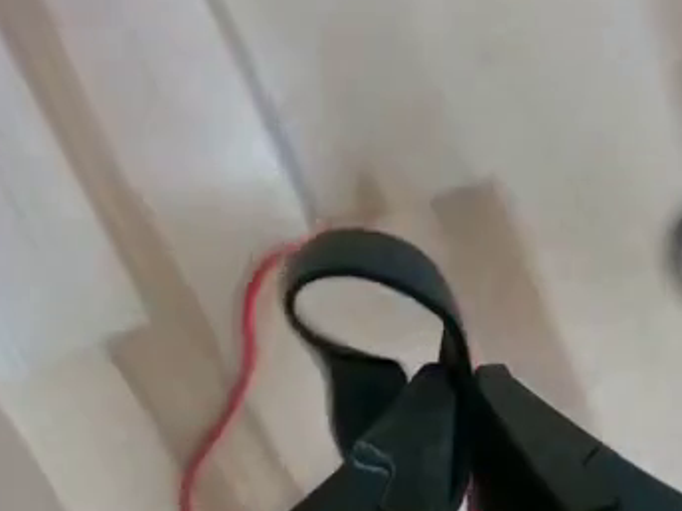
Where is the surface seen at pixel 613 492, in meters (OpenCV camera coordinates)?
(0.027, 0.024, 0.061)

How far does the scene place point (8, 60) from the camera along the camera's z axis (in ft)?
0.496

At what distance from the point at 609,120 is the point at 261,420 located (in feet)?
0.361

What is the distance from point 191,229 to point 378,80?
0.055 m

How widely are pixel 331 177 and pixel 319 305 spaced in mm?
30

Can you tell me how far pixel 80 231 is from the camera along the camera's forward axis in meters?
0.157

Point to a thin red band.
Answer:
(225, 416)

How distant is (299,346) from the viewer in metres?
0.158

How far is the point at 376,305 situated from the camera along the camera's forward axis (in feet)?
0.510

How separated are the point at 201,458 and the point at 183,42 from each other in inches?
3.89

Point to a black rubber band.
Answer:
(368, 317)

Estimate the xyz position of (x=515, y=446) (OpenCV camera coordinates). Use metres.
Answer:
(0.021, 0.022, 0.073)

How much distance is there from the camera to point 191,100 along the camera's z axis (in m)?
0.150

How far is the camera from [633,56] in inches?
5.59

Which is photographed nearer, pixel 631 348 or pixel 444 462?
pixel 444 462

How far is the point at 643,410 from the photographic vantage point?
156 mm

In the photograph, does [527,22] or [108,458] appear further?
[108,458]

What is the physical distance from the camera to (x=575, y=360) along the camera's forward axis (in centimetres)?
15.5

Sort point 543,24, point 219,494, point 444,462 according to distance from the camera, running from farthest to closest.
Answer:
point 219,494
point 543,24
point 444,462
